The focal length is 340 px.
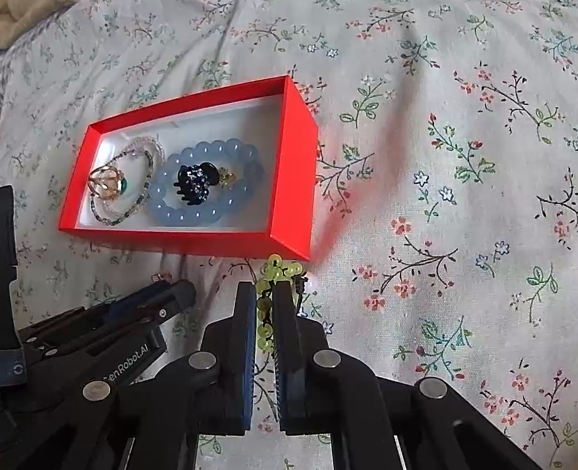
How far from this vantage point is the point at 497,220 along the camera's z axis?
17.5 centimetres

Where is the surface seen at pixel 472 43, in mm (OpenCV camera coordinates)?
(143, -141, 204)

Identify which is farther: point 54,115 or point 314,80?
point 54,115

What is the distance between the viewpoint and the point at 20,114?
43.6cm

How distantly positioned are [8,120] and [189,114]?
1.785ft

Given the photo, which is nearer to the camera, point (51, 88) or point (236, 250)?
point (236, 250)

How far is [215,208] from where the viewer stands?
0.619ft

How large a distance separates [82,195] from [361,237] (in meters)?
0.213

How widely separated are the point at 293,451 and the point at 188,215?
150mm

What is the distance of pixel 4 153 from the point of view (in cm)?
39.6

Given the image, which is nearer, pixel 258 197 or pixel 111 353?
pixel 111 353

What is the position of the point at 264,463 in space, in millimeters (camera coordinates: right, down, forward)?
(-12, 134, 168)

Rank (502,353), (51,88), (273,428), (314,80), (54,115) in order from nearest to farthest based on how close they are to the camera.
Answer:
(502,353) → (273,428) → (314,80) → (54,115) → (51,88)

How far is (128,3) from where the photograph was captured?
368mm

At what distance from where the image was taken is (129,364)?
139mm

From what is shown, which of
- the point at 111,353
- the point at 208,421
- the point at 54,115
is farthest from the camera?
the point at 54,115

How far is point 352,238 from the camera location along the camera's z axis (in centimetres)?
19.7

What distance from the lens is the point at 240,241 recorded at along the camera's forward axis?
0.172 meters

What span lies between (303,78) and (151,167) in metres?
0.131

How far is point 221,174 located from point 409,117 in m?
0.126

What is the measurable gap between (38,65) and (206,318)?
60.5 centimetres

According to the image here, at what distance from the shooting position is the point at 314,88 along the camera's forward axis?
238 mm

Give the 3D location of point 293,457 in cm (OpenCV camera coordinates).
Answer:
(0.5, 12.7, 16.6)
